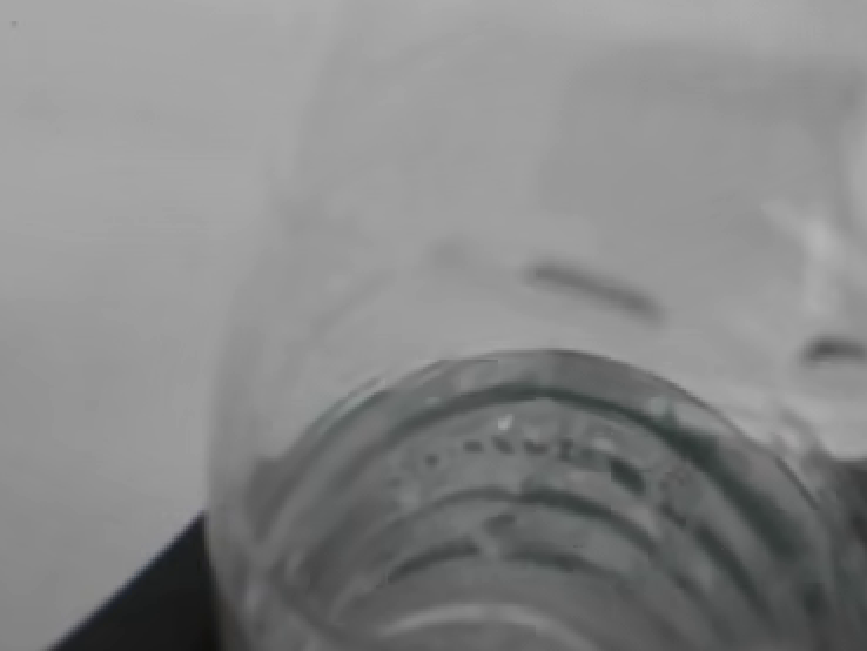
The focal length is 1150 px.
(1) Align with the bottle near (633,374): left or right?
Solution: Right!
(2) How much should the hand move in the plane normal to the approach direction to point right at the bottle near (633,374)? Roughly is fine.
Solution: It's 0.02 m to the right and 0.04 m down in the gripper's frame.
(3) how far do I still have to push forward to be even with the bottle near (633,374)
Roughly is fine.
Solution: Around 0.12 m to go.
